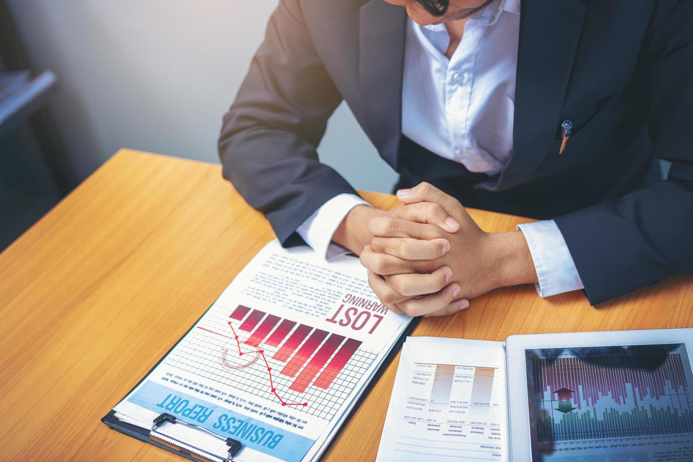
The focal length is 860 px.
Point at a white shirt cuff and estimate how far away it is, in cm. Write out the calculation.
Pixel: (328, 224)
Endpoints: (312, 249), (349, 194)
Apparent size = sqrt((349 - 312)^2 + (249 - 194)^2) = 66 px
Actual size ≈ 7.8 cm
Distance from the camera = focal length * actual size / apparent size = 860 * 7.8 / 66 = 101.6 cm
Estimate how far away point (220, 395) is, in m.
0.86
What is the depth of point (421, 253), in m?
0.91
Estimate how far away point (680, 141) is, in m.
0.95
